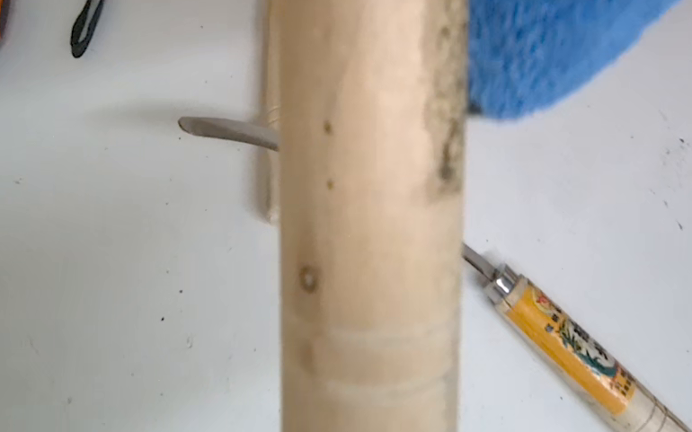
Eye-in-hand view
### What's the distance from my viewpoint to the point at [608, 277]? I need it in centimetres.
About 31.9 cm.

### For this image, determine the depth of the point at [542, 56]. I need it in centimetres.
About 9.0 cm.

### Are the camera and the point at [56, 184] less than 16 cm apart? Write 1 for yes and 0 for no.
0

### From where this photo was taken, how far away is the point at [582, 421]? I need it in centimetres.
About 29.0 cm.

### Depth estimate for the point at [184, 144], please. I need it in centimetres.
About 28.8 cm.

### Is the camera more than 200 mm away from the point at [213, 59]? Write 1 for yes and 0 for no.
1

